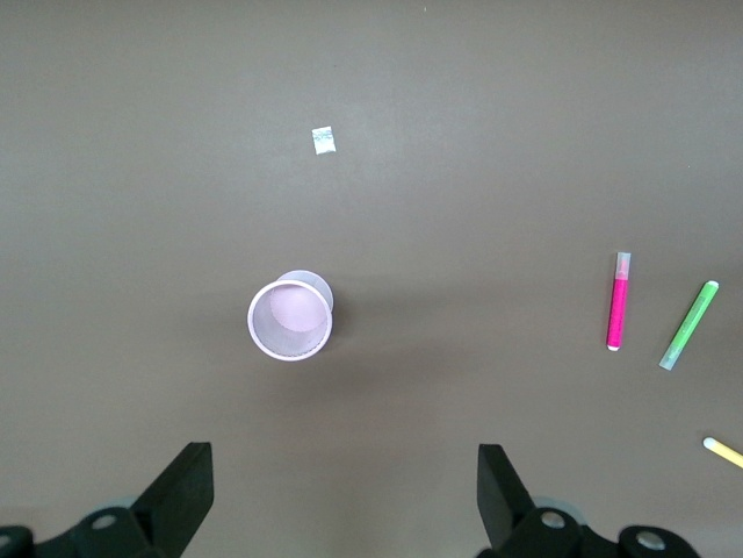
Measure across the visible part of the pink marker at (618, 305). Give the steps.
Real size ≈ 13.1 cm
Opposite edges: (613, 350), (624, 252)
Size in the image = √((624 − 613)² + (350 − 252)²) = 99 px
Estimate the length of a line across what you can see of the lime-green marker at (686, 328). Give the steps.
Real size ≈ 13.1 cm
Opposite edges: (663, 368), (714, 282)
Size in the image = √((714 − 663)² + (368 − 282)²) = 100 px
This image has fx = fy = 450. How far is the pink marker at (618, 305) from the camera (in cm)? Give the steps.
Depth = focal length × real size ÷ size in the image = 450 × 13.1 ÷ 99 = 59.5 cm
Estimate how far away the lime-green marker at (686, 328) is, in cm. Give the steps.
Depth = focal length × real size ÷ size in the image = 450 × 13.1 ÷ 100 = 59.0 cm
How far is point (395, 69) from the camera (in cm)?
53.6
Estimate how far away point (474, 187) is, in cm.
56.5
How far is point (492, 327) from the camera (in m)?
0.598
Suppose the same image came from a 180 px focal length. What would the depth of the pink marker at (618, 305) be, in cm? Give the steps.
Depth = focal length × real size ÷ size in the image = 180 × 13.1 ÷ 99 = 23.8 cm
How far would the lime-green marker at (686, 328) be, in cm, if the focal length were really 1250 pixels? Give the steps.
Depth = focal length × real size ÷ size in the image = 1250 × 13.1 ÷ 100 = 163.8 cm
